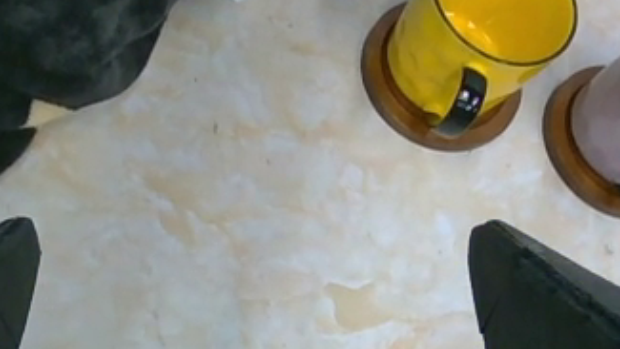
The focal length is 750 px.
Lateral offset direction of the yellow cup at (485, 10) relative to the TCP: left or right?
[1] right [2] left
[1]
In this picture, how far from the camera is the yellow cup at (485, 10)?
[1] 48.1 cm [2] 34.2 cm [3] 67.6 cm [4] 95.0 cm
[1]
